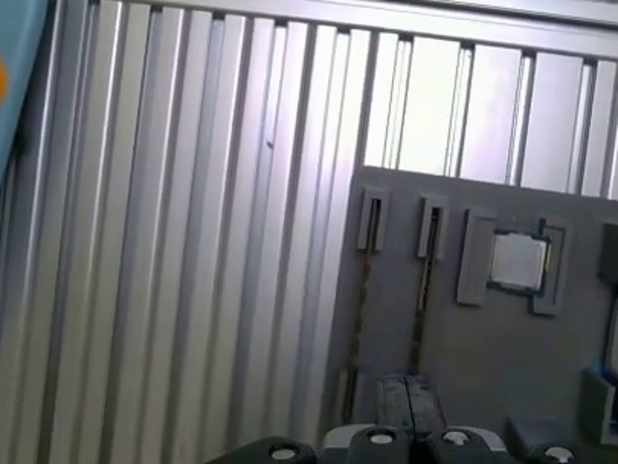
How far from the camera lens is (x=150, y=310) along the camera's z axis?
0.396 metres

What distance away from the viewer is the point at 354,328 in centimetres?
37.9

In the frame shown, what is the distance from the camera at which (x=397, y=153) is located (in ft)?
1.237

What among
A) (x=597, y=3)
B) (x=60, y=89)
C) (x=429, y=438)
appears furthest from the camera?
(x=60, y=89)

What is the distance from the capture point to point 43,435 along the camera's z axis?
1.345ft

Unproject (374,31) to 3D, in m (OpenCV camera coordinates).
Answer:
(0.042, -0.127, 0.375)

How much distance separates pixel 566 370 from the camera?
1.210ft

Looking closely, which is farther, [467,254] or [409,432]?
[467,254]

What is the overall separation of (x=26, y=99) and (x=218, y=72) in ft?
0.407

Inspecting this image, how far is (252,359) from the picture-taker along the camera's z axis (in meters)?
0.392

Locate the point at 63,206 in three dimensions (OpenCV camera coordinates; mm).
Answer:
(-155, -16, 396)

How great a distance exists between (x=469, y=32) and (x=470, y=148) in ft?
0.240

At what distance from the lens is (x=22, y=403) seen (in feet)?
1.341

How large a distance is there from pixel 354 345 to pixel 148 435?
0.478ft

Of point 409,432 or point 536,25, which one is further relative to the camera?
point 536,25

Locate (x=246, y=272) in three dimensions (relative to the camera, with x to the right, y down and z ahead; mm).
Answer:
(-39, 25, 391)

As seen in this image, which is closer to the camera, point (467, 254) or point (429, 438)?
point (429, 438)

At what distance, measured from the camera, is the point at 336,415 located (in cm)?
37.7

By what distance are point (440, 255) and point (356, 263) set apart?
5.4 cm

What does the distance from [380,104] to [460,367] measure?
17.2cm

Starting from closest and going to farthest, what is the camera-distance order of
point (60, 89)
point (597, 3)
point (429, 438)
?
point (429, 438)
point (597, 3)
point (60, 89)

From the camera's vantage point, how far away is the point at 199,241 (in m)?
0.391

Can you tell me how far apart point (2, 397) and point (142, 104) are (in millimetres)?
208
